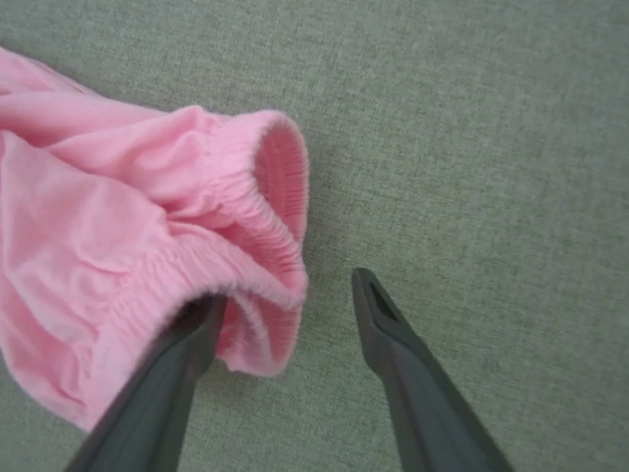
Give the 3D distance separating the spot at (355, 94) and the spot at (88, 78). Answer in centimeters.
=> Roughly 12.2 cm.
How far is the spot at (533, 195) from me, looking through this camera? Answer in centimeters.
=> I'd say 13.4 cm.
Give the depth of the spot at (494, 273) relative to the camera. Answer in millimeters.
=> 132 mm.
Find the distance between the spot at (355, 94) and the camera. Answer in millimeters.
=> Maybe 137 mm.
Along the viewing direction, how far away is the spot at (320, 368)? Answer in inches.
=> Depth: 5.3 in.
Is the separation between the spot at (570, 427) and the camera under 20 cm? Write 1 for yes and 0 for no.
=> 1
